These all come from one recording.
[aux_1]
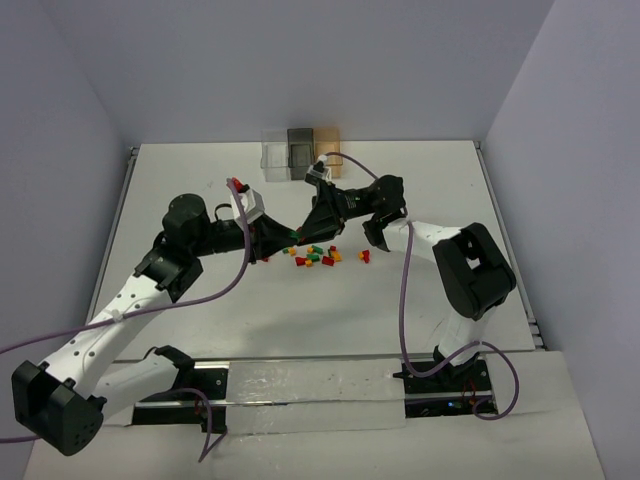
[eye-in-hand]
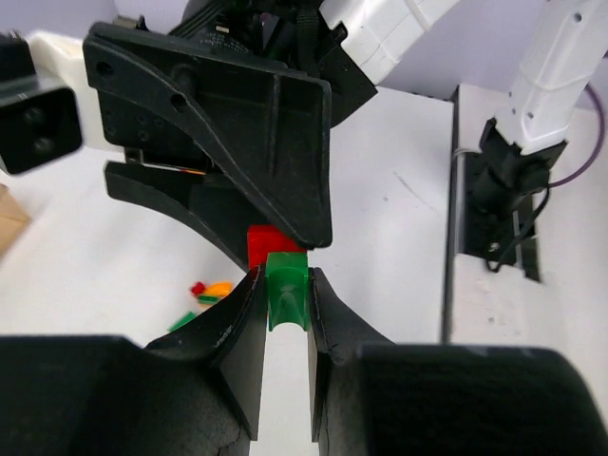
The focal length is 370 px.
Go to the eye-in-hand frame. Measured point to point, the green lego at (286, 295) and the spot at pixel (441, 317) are 391 millimetres apart.
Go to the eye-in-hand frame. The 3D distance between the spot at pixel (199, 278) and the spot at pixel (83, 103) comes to 303 millimetres.
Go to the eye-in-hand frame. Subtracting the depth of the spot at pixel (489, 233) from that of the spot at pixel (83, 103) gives -330 millimetres.
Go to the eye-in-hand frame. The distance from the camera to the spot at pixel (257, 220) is 190 millimetres.
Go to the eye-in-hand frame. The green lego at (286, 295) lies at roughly 109 millimetres from the camera.
